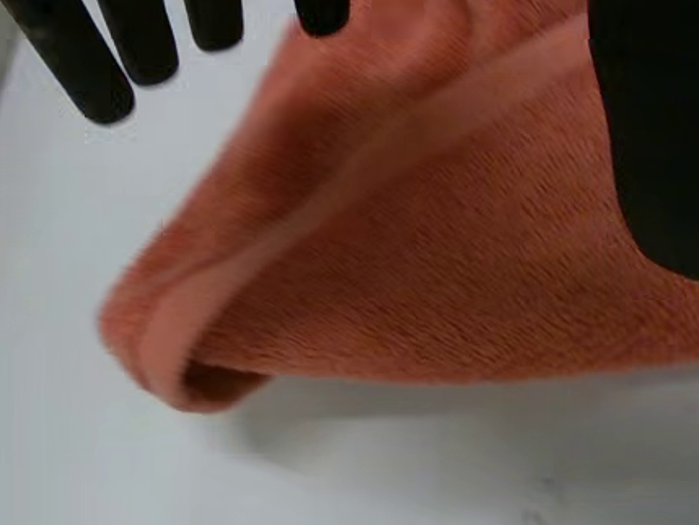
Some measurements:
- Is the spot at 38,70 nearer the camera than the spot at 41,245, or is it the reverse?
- the spot at 41,245
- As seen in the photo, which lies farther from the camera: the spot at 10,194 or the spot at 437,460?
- the spot at 10,194
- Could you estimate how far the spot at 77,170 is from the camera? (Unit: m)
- roughly 0.43m
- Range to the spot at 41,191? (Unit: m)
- roughly 0.46m
